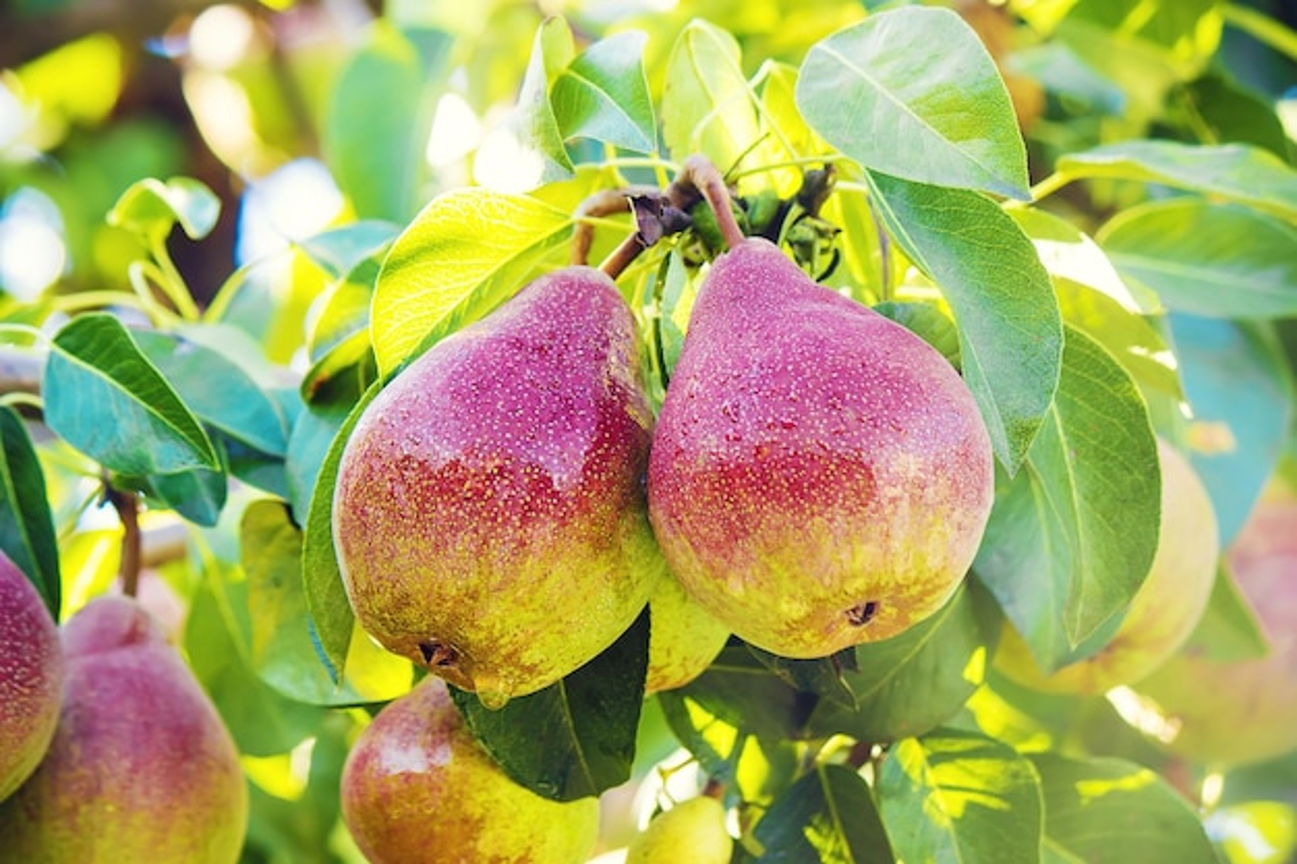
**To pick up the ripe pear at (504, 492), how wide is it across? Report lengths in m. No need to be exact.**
0.06 metres

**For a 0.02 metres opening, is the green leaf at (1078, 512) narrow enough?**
No

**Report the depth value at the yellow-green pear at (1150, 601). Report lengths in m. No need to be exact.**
0.62 metres

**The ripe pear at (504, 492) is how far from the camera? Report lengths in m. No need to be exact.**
0.47 metres

